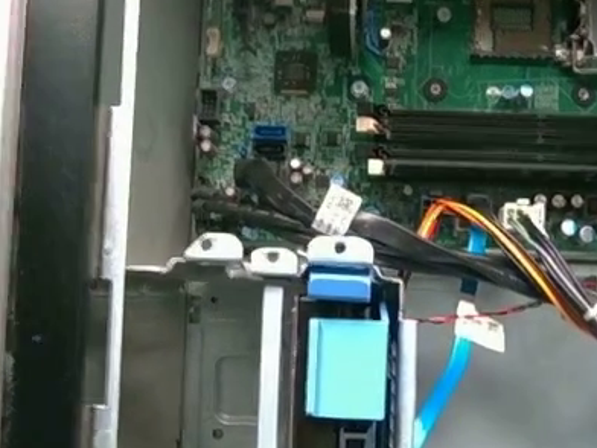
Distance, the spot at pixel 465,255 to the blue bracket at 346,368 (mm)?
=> 109
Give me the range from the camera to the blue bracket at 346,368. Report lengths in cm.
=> 16
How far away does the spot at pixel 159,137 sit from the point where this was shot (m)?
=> 0.26
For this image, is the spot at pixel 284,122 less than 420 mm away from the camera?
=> yes
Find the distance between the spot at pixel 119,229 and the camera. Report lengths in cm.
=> 16
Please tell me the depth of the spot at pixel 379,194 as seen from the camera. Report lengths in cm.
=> 30
